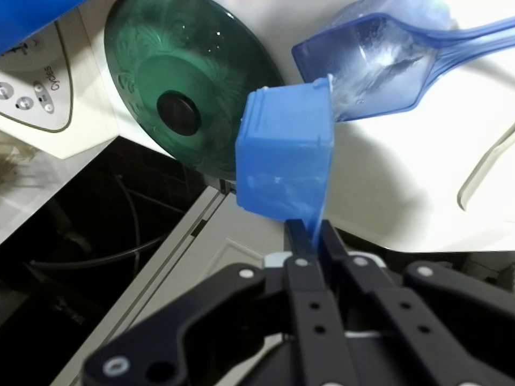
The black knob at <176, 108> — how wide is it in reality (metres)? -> 0.052 m
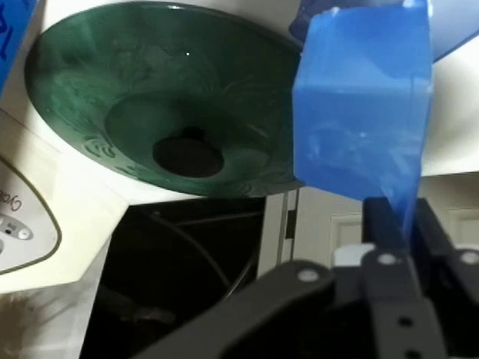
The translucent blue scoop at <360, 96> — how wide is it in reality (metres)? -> 0.039 m
